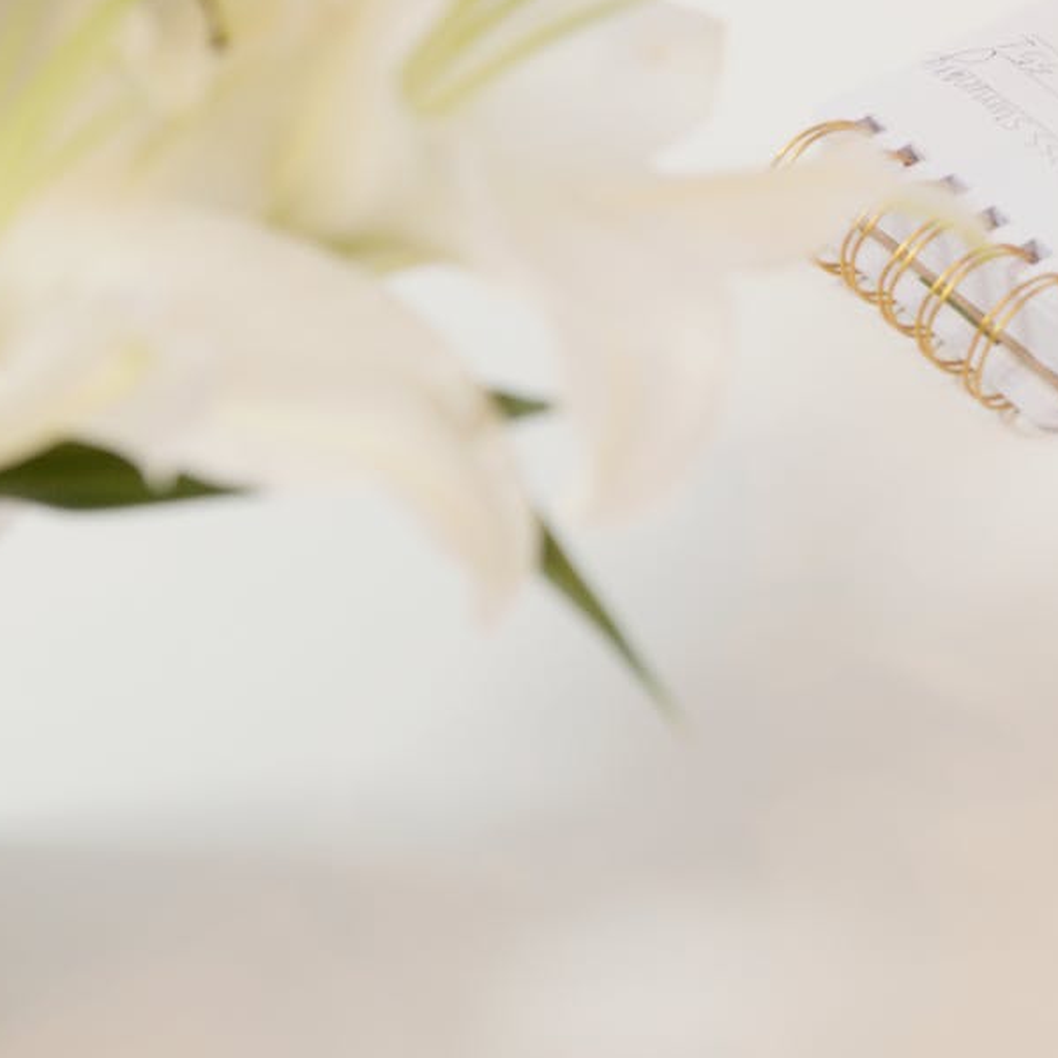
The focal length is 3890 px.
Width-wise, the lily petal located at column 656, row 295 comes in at 0.03 meters.
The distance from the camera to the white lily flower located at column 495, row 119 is 0.46 meters.
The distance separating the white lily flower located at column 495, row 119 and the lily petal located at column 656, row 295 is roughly 0.03 meters.
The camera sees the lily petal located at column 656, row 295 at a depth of 0.45 meters.
